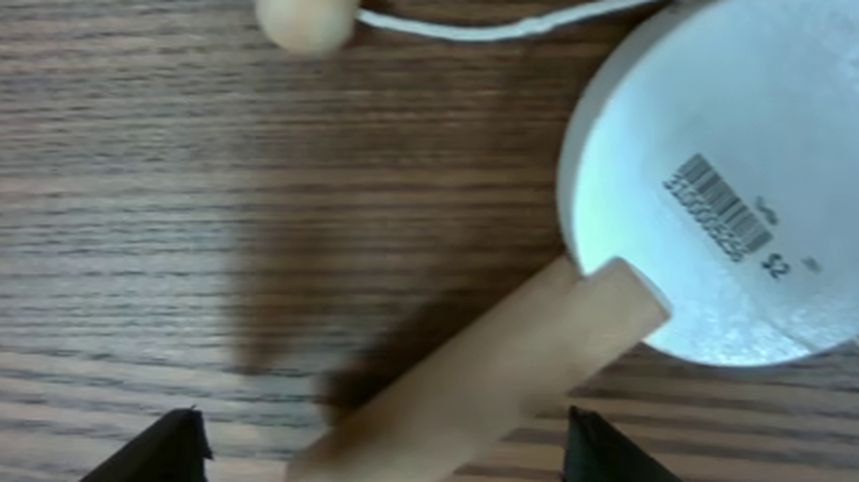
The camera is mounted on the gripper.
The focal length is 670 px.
Q1. In the gripper's own coordinates, how far up or down is the white paddle drum at (783, 149) from its approach axis?
a. 0.045 meters up b. 0.045 meters down
A1. a.

Q2. Tell me if the white paddle drum at (783, 149) is further right than the fingers.
a. Yes b. No
A2. a.

